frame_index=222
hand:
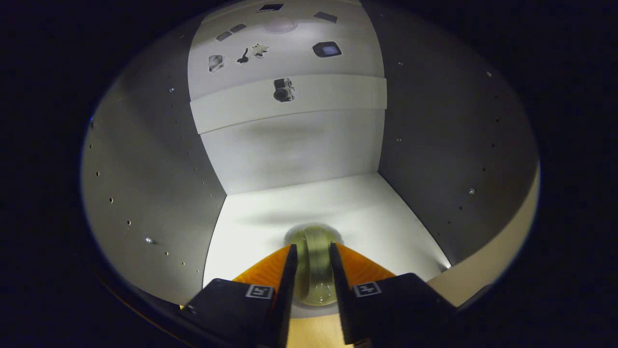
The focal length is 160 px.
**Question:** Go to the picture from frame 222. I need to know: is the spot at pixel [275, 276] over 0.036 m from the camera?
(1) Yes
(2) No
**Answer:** (1) Yes

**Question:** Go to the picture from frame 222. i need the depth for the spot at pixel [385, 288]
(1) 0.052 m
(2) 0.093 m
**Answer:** (1) 0.052 m

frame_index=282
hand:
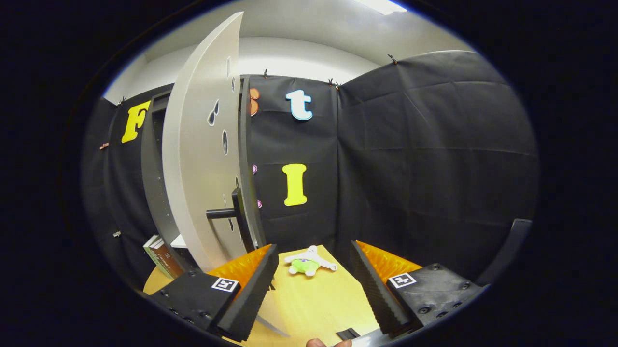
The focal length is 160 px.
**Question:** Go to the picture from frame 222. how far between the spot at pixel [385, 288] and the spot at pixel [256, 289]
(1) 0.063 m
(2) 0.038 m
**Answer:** (1) 0.063 m

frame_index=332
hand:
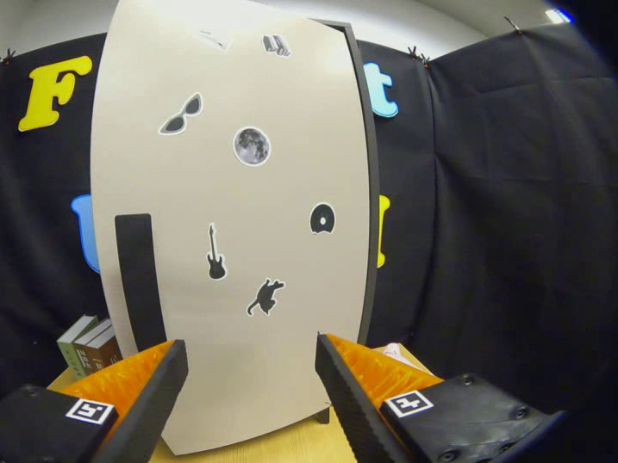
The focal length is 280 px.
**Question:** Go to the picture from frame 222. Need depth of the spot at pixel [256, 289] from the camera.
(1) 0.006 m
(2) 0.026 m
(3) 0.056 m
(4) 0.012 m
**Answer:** (3) 0.056 m

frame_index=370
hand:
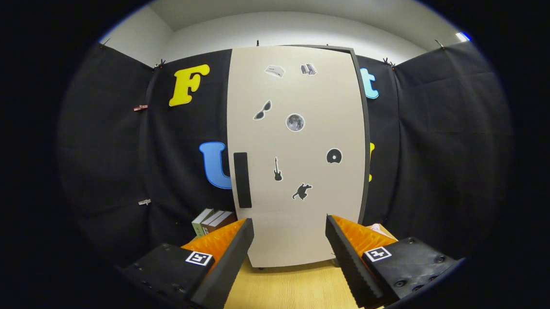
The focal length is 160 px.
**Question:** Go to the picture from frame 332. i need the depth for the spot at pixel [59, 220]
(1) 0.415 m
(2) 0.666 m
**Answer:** (2) 0.666 m

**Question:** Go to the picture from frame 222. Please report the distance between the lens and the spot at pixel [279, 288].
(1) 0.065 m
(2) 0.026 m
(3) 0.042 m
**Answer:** (1) 0.065 m

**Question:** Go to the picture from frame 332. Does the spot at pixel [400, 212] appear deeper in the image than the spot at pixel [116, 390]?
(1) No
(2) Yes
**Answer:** (2) Yes

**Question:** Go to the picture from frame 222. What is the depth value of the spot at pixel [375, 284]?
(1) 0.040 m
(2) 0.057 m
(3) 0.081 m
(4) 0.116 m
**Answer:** (2) 0.057 m

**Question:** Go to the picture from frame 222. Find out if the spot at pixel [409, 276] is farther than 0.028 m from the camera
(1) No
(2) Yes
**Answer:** (2) Yes

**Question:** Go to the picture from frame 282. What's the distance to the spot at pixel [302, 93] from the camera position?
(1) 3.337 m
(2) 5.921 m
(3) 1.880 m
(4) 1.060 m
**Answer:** (4) 1.060 m

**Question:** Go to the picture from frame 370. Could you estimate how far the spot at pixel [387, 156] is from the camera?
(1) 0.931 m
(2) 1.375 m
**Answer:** (1) 0.931 m

